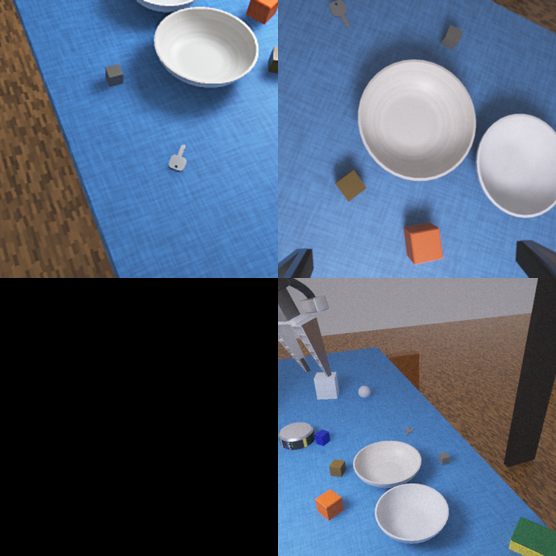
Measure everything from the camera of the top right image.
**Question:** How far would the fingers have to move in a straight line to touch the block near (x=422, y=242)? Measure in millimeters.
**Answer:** Distance is 233 mm.

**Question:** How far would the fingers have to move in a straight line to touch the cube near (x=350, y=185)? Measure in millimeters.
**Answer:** Distance is 224 mm.

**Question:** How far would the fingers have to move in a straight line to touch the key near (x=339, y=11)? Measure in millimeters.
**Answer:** Distance is 344 mm.

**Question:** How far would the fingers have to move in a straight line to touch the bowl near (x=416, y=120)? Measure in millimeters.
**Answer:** Distance is 275 mm.

